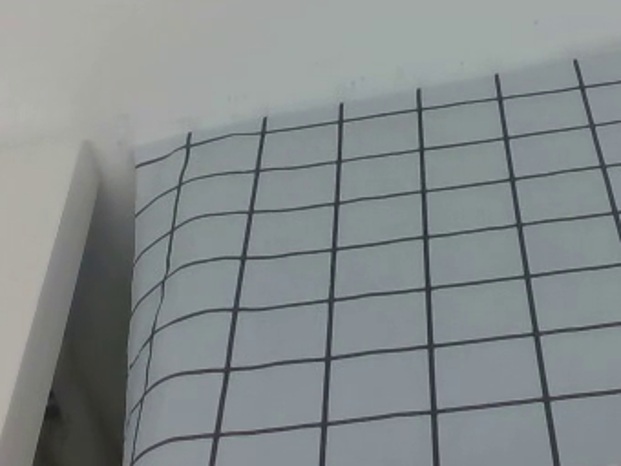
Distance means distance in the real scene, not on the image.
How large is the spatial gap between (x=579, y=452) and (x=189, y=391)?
0.618ft

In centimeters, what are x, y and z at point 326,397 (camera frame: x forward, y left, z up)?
(50.8, -0.7, -7.5)

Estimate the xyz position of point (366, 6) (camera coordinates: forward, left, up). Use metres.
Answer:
(0.646, -0.032, 0.132)

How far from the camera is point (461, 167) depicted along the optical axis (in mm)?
616

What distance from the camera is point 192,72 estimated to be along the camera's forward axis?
67.6 cm

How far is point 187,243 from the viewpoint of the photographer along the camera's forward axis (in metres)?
0.626

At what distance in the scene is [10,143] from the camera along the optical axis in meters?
0.711

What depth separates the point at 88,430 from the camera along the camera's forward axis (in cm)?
73.3

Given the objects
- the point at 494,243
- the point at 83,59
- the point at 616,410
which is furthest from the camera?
the point at 83,59

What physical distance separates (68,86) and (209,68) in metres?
0.086

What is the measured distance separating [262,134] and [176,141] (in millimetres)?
57

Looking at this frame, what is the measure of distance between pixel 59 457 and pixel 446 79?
333 mm

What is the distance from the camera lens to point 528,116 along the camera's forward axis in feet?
2.092

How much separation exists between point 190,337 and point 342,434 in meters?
0.111

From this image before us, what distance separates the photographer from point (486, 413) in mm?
476

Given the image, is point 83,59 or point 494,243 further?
point 83,59

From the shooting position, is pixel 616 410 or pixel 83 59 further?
pixel 83 59

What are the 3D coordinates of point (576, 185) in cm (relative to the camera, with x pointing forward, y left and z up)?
(57.8, -14.0, 2.5)

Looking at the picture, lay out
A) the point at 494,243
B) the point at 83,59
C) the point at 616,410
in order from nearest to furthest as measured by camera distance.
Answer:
the point at 616,410 → the point at 494,243 → the point at 83,59

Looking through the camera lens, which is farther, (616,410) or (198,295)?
(198,295)

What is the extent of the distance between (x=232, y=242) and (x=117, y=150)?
138mm

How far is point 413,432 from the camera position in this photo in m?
0.479

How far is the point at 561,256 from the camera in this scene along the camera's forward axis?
0.539 meters
